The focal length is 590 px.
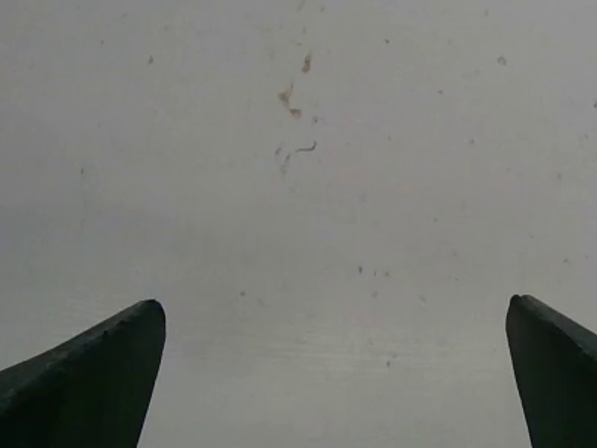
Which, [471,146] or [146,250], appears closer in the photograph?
[146,250]

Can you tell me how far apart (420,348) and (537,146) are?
0.188 meters

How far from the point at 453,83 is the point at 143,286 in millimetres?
269

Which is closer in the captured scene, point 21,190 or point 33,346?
point 33,346

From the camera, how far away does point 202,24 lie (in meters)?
0.420

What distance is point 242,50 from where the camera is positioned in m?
0.419

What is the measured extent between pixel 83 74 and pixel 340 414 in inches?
10.67

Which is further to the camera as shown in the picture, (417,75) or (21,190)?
(417,75)

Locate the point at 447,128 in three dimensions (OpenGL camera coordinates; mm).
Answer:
(112, 72, -429)

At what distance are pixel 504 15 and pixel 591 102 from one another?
10.4 cm

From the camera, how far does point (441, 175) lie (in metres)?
0.417

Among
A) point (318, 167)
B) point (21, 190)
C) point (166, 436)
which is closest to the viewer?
point (166, 436)

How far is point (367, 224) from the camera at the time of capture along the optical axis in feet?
1.301

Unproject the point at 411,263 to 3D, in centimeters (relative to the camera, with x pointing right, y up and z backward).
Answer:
(7.7, -2.7, -39.3)

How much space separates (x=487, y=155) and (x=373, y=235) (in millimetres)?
114

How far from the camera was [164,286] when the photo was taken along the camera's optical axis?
1.193ft

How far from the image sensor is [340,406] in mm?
359

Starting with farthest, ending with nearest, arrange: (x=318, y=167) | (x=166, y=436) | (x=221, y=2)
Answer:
(x=221, y=2) → (x=318, y=167) → (x=166, y=436)

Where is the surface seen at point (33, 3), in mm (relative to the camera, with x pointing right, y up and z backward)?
(-173, 146, -404)

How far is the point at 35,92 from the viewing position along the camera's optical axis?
38.6 cm

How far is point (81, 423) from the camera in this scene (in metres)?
0.109

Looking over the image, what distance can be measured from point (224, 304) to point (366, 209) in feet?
0.370

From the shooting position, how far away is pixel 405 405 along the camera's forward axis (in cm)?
36.5
